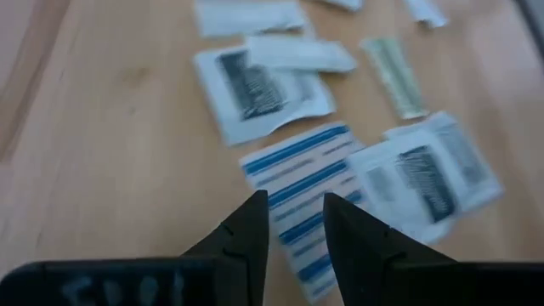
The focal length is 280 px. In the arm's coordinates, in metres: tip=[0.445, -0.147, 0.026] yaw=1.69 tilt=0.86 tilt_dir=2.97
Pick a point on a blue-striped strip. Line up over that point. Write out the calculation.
Blue-striped strip: at (299, 173)
Where the gripper would land: (289, 210)
Gap right in the image ≈ 0.004 m
Gap up in the image ≈ 0.018 m
Image right, in the arm's axes = (cos(yaw), sin(yaw)) = (cos(1.69), sin(1.69)) = (-0.119, 0.993)
Image up, in the arm's axes = (-sin(yaw), cos(yaw)) = (-0.993, -0.119)
Move = gap right × image right + gap up × image up = 0.004 × (-0.119, 0.993) + 0.018 × (-0.993, -0.119) = (-0.018, 0.002) m
New position = tip + move = (0.445, -0.147) + (-0.018, 0.002) = (0.427, -0.145) m
Length of the move = √((-0.018)² + 0.002²) = 0.018 m
Lined up to begin with (within 0.02 m)? 0.018 < 0.02, so yes
